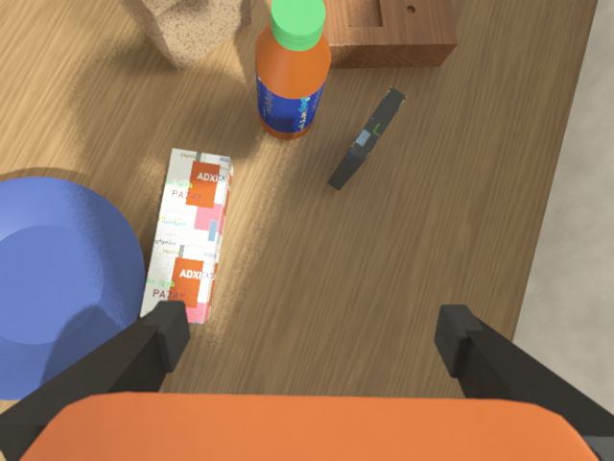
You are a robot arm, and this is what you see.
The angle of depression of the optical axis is 80 deg.
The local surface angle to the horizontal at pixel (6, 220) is 26 deg.
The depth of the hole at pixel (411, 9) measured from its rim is 0.4 centimetres.
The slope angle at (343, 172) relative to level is 90 deg.
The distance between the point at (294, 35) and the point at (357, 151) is 7.7 centimetres.
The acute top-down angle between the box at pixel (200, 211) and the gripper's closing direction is 84 deg.
